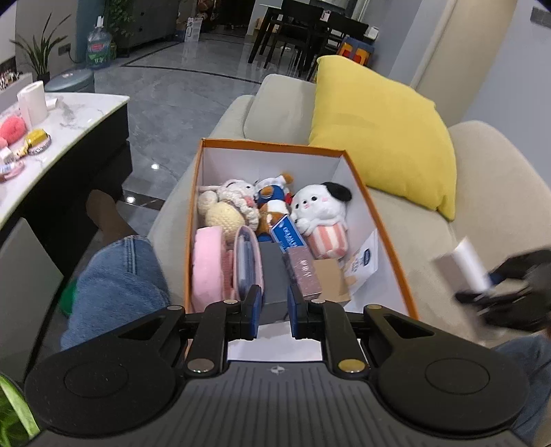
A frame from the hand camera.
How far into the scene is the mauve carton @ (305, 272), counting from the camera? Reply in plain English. Roughly 25.2 centimeters from the viewpoint.
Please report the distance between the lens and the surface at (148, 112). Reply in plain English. 125.2 centimeters.
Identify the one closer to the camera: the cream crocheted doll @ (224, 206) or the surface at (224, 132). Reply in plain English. It's the cream crocheted doll @ (224, 206).
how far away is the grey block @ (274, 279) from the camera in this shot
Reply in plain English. Approximately 25.6 centimeters.
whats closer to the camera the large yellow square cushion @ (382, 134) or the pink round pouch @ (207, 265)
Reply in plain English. The pink round pouch is the nearer one.
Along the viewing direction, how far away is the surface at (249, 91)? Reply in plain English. It's about 172.1 centimeters away.
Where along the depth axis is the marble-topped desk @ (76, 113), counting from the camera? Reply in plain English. The depth is 48.9 centimeters.
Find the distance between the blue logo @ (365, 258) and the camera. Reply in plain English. The blue logo @ (365, 258) sits about 26.9 centimeters away.
